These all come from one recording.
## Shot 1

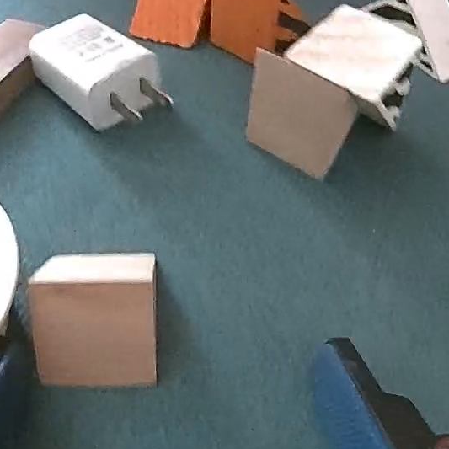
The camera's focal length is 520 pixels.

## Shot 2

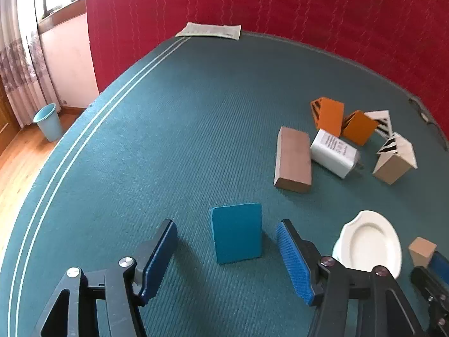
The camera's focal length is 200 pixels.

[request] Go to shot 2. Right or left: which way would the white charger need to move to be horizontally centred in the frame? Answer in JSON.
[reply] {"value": "left"}
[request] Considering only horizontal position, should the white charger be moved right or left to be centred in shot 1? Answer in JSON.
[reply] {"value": "right"}
